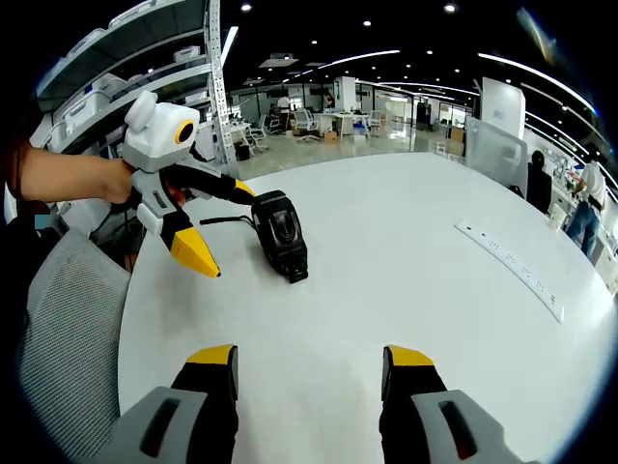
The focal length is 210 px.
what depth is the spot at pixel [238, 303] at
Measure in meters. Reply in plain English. The depth of the spot at pixel [238, 303] is 0.209 meters.
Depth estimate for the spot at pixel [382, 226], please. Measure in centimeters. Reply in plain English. From the viewpoint of this photo, the spot at pixel [382, 226] is 31.2 centimeters away.
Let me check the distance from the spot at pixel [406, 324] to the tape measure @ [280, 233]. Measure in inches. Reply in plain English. The real-world distance between the spot at pixel [406, 324] and the tape measure @ [280, 233] is approximately 6.5 inches.
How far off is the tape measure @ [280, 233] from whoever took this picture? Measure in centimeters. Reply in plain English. The z-distance from the camera to the tape measure @ [280, 233] is 22.8 centimeters.
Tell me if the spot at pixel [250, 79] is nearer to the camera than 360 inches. Yes
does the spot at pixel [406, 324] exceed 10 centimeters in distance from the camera Yes
